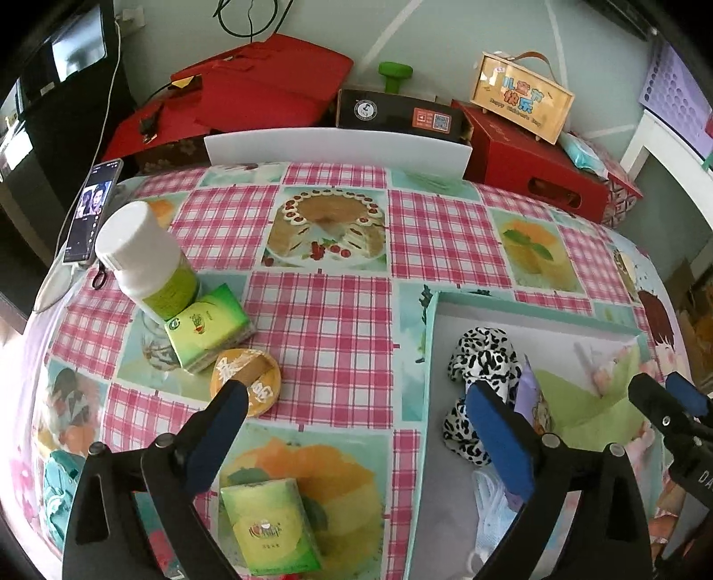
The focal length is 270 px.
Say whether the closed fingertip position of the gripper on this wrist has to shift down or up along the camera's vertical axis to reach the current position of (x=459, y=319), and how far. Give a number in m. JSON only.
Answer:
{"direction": "up", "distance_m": 0.025}

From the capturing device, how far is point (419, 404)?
0.18m

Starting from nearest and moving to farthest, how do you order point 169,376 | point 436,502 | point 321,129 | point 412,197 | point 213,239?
point 436,502 < point 169,376 < point 213,239 < point 412,197 < point 321,129

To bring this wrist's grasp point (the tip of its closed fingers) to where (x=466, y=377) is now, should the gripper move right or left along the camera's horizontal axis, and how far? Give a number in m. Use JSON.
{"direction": "right", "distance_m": 0.072}

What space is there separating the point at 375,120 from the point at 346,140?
50mm

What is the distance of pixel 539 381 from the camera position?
185 millimetres

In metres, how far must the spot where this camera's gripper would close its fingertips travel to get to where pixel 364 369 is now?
0.06

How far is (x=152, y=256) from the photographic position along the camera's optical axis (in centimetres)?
14.2

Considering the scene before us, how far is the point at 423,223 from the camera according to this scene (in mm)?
271

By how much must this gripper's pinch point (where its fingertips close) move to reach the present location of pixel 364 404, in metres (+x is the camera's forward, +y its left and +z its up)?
(0.048, -0.007, -0.032)

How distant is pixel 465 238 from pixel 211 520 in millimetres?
338

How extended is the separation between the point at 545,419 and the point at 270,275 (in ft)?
0.80

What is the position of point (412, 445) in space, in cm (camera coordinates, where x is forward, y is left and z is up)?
(16.4, -3.9, -9.3)

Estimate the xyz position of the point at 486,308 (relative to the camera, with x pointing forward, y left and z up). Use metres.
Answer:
(0.199, -0.104, -0.001)

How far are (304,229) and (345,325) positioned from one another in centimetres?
10.9

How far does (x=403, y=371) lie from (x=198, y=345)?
0.15 m

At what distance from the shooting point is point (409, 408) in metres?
0.18

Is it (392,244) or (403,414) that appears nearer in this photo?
(403,414)

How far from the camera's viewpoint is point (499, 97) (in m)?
0.37

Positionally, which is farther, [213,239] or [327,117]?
[327,117]

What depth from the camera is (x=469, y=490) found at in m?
0.14

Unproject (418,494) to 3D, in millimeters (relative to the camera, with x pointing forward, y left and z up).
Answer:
(123, -35, -104)

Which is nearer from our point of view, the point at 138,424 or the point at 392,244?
the point at 138,424

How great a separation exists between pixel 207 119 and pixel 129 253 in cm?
32.6

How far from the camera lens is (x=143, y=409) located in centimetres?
15.9

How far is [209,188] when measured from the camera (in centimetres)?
28.5

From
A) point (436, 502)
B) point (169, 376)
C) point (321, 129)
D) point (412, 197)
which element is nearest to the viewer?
point (436, 502)
